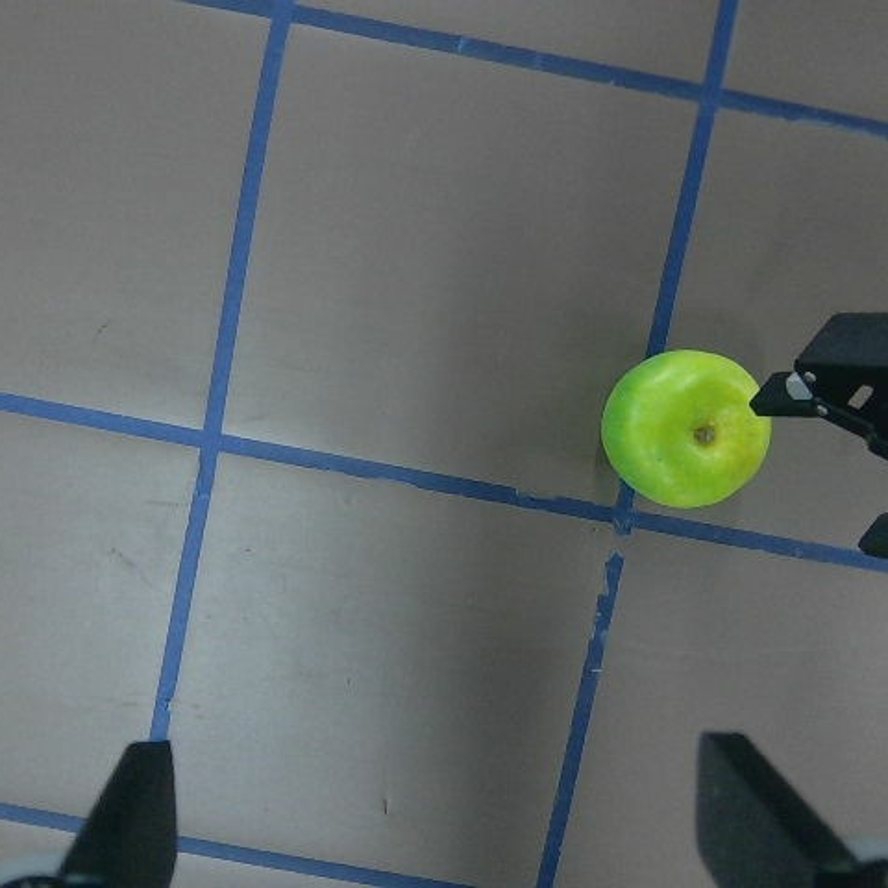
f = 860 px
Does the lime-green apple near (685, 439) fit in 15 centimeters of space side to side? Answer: Yes.
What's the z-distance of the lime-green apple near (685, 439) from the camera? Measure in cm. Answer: 42.1 centimeters.
